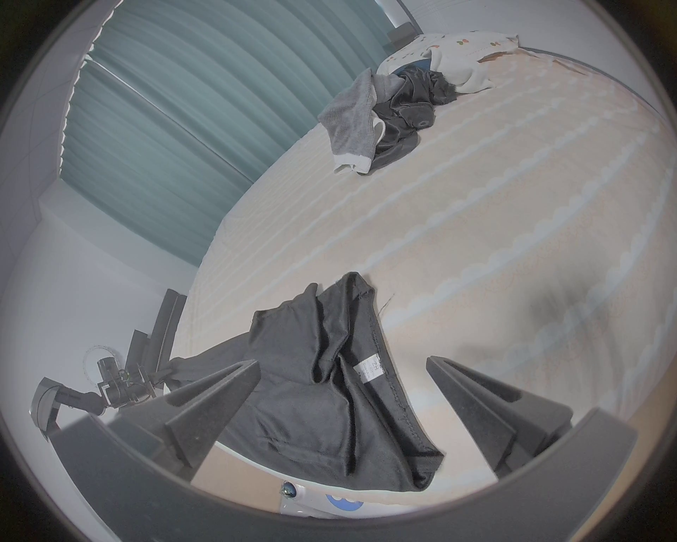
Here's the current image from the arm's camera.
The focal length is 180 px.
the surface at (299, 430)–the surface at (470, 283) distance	0.22 m
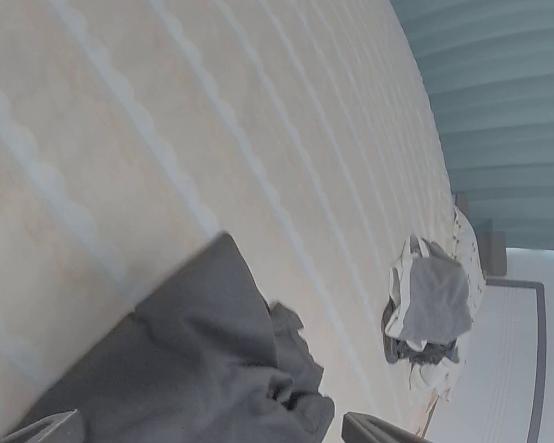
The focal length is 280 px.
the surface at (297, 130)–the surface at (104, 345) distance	0.28 m
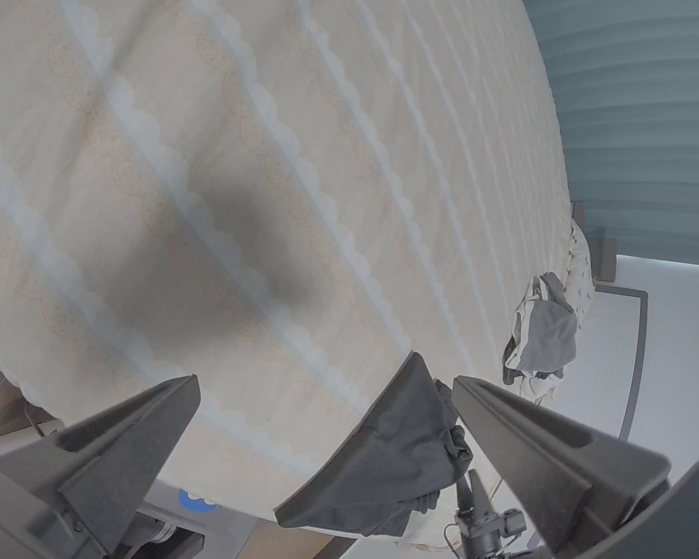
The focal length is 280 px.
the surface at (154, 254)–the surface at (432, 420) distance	0.35 m
